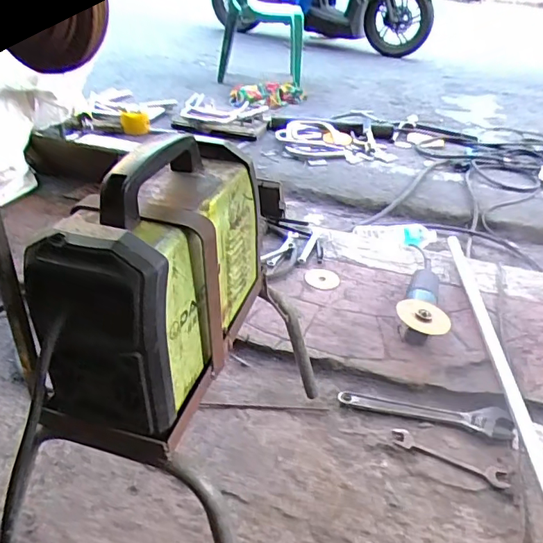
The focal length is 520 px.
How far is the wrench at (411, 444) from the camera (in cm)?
80.5
